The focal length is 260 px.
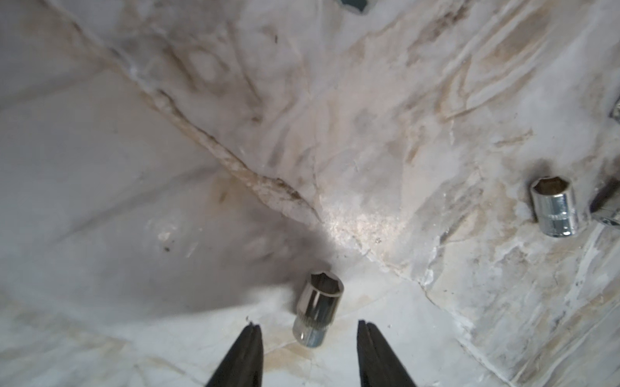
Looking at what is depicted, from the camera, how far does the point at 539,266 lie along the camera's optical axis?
5.46 inches

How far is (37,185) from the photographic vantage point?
78 millimetres

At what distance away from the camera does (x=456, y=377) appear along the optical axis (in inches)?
6.20

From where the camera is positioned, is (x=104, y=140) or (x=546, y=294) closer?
(x=104, y=140)

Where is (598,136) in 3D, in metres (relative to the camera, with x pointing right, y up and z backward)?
(0.131, 0.024, -0.116)

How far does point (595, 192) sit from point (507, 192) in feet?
0.18

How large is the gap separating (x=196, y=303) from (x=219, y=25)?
0.303 feet

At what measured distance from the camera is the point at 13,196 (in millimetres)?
78

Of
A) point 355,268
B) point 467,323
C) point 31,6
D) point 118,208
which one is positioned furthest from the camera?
point 467,323

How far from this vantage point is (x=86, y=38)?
0.07 metres

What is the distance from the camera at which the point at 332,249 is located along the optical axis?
0.11 m

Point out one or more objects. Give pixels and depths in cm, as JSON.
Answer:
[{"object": "single socket", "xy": [318, 309], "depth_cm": 9.9}]

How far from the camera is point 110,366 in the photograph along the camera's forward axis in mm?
105

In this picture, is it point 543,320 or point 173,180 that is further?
point 543,320

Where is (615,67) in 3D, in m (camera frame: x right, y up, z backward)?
(0.126, 0.049, -0.106)

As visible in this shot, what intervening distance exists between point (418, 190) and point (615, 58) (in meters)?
0.10

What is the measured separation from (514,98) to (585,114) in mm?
39

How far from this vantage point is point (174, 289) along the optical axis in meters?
0.10
